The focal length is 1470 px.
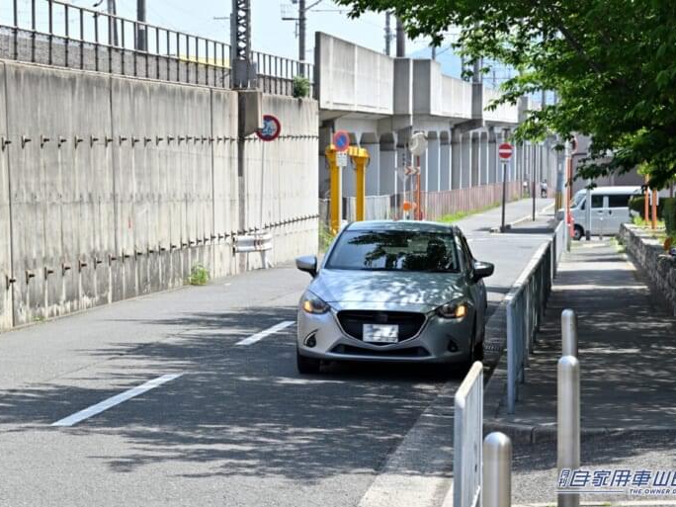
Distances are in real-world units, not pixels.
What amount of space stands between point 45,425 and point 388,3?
809 centimetres

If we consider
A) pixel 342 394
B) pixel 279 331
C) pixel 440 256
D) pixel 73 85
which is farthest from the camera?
pixel 73 85

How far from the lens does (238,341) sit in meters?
17.3

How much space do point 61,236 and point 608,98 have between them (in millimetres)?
9895

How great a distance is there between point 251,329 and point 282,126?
1930 centimetres

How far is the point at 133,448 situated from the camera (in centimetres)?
997

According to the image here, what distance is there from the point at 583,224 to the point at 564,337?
43835mm

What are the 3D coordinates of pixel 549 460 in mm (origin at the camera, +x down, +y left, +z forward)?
(1360, -1389, 9646)

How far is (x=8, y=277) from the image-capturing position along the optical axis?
1992cm

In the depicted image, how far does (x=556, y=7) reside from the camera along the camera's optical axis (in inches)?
664

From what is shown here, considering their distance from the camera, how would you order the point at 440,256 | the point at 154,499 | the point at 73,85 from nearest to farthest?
1. the point at 154,499
2. the point at 440,256
3. the point at 73,85

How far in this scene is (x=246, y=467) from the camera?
9.34m

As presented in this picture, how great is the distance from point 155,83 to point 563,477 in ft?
69.6

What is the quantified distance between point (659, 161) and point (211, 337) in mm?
5869

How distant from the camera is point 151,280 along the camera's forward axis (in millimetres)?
26663

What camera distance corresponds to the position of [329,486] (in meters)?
8.86

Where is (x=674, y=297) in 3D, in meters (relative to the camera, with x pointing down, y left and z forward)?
(0.62, -4.69, 20.43)

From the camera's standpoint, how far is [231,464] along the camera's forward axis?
372 inches

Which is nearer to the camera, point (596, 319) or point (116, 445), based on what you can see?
point (116, 445)

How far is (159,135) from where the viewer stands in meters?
27.4

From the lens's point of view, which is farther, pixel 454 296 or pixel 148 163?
pixel 148 163

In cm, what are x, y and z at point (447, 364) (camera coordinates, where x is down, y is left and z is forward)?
(105, -104, 1396)
